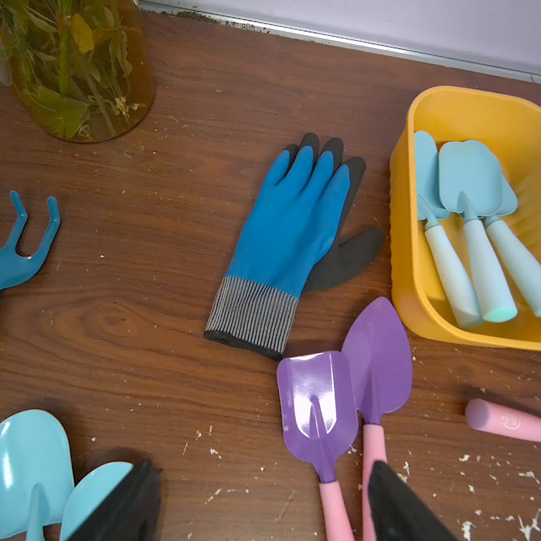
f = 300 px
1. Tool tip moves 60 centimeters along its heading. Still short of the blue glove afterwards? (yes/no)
no
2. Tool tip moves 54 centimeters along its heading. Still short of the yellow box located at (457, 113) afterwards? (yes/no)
no
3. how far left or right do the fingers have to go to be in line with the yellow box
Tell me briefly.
Should be 22.0 centimeters right.
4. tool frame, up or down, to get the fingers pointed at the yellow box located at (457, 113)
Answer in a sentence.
It's up.
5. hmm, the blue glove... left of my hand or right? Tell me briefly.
Right!
